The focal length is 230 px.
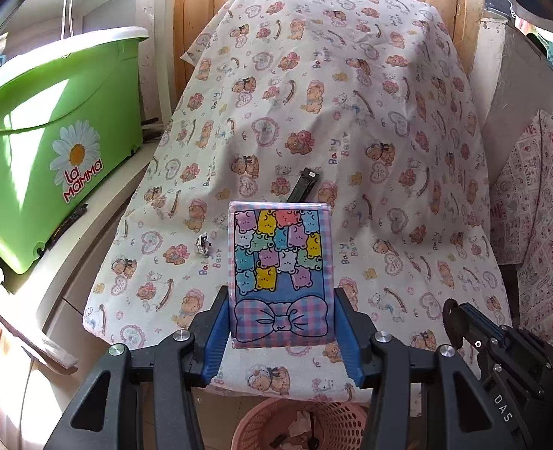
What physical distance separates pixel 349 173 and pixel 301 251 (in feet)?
0.59

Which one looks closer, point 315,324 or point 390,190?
point 315,324

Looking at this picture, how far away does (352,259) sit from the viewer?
10.80 inches

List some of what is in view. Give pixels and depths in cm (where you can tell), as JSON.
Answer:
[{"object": "pink mesh basket", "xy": [341, 417]}, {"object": "green tub", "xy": [58, 151]}, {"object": "bear-print cloth", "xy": [356, 132], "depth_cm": 23.9}, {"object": "small crumpled scrap", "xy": [203, 242], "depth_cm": 27.3}, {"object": "pastel tissue packet", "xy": [279, 267], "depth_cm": 10.8}]

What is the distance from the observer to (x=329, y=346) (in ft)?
0.64

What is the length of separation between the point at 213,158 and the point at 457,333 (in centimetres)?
32.1

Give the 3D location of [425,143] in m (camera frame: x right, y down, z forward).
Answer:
(0.198, -0.112, 0.246)

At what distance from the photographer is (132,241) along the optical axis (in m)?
0.26

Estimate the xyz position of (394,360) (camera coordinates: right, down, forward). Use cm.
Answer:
(4.0, 4.5, 6.0)

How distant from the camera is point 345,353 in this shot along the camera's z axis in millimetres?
82

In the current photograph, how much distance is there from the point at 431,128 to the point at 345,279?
248 millimetres

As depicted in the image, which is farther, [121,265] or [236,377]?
[121,265]

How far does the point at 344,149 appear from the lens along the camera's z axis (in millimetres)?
250

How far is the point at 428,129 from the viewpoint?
0.25 meters

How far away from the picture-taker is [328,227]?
0.382 feet

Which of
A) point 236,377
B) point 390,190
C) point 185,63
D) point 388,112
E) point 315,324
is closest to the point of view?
point 315,324

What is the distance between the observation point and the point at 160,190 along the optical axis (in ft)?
1.03

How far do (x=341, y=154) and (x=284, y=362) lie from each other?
230 mm
